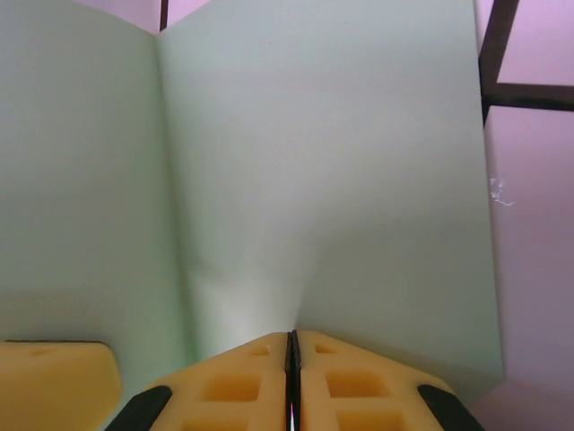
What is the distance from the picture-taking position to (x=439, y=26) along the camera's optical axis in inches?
2.64

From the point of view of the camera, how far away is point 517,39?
6.0 cm

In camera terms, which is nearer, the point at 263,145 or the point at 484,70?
the point at 484,70

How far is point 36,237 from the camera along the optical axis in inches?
3.42

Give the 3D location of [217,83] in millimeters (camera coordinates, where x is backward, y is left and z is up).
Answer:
(-99, 19, 38)

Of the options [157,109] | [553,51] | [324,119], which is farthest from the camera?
[157,109]

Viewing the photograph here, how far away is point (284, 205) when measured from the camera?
89mm

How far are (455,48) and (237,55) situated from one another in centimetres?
5.4

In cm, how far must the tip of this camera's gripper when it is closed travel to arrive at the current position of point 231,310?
2.4

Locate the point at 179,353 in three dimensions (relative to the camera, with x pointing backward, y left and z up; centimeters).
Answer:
(-12.0, 3.7, -4.6)

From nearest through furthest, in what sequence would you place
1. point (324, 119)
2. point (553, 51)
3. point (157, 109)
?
1. point (553, 51)
2. point (324, 119)
3. point (157, 109)

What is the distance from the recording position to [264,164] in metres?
0.09

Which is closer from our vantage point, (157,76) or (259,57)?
(259,57)

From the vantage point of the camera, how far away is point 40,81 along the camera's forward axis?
0.09m

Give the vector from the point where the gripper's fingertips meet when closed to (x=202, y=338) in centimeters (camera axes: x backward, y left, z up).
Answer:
(-2.8, 3.1, -0.6)

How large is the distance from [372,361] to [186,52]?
0.322 ft

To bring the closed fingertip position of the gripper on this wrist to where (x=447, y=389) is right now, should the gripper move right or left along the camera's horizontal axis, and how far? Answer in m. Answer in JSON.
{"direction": "right", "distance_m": 0.027}

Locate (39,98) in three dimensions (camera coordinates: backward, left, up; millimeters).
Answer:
(-89, 63, 31)

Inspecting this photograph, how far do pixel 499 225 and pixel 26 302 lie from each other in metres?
0.11

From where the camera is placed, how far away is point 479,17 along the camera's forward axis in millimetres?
63

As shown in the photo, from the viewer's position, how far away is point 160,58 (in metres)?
0.11

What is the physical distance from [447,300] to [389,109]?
0.04 meters

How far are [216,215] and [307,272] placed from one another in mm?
34

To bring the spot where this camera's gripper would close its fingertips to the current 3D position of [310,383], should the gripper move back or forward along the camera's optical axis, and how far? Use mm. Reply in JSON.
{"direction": "back", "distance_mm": 29}

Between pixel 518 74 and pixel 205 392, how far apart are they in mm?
79

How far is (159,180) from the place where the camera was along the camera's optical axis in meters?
0.11
